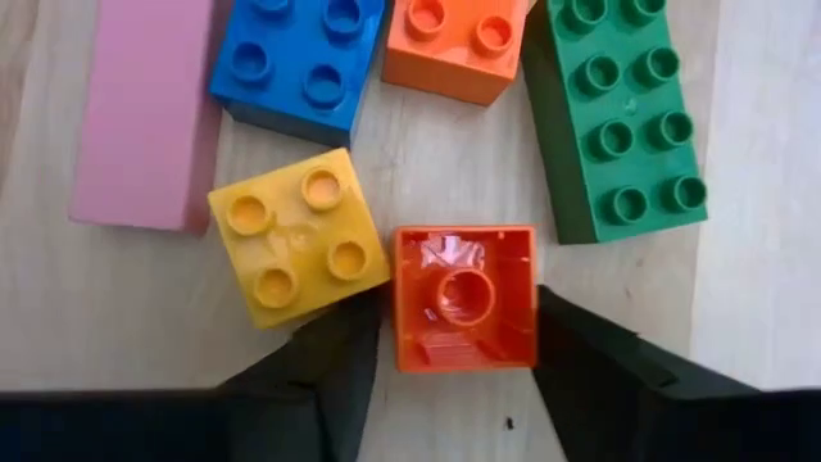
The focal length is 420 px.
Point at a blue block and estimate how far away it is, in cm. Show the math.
Position in the image: (298, 50)
Opposite edges: (224, 39), (366, 75)
Size in the image = sqrt((366 - 224)^2 + (75 - 39)^2) = 146 px
Actual size ≈ 3.1 cm
Distance = focal length * actual size / size in the image = 420 * 3.1 / 146 = 8.9 cm
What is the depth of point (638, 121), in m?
0.103
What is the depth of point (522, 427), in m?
0.114
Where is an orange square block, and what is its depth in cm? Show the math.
Position in the image: (454, 39)
Opposite edges: (390, 32), (519, 55)
Size in the image = sqrt((519 - 390)^2 + (55 - 32)^2) = 131 px
Actual size ≈ 3.1 cm
Distance = focal length * actual size / size in the image = 420 * 3.1 / 131 = 9.9 cm
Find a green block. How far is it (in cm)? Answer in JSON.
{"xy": [599, 58], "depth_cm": 10.0}
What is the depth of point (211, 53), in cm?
9.7
